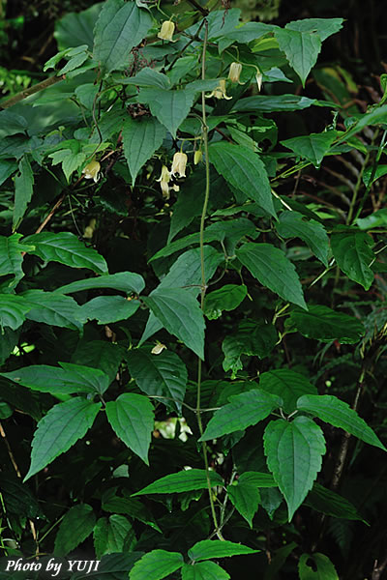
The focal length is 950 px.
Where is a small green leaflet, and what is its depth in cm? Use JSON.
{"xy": [294, 456], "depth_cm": 65.4}
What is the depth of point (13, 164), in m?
0.848
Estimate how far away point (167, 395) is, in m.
0.756
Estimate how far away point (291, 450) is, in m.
0.658
